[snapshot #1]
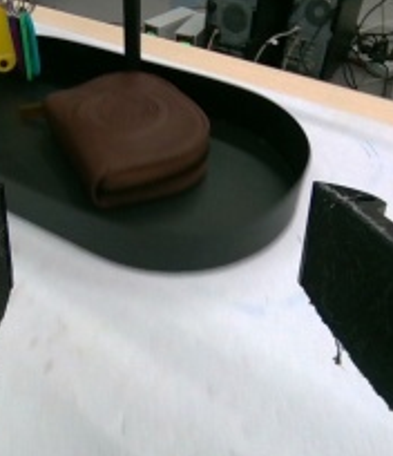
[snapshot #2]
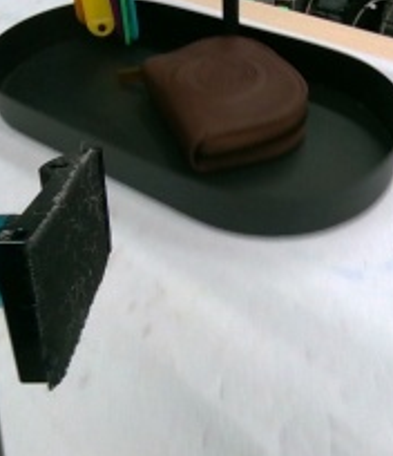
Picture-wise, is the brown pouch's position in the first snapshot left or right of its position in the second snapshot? left
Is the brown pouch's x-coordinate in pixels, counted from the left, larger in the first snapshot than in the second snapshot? no
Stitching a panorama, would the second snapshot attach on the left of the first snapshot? yes
